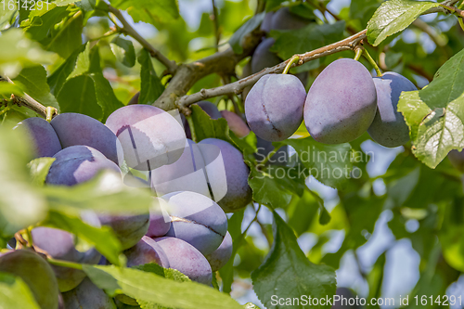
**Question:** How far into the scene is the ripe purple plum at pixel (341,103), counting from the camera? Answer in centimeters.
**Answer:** roughly 34.3 cm

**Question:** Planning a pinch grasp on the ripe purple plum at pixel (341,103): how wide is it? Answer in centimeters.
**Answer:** roughly 3.7 cm

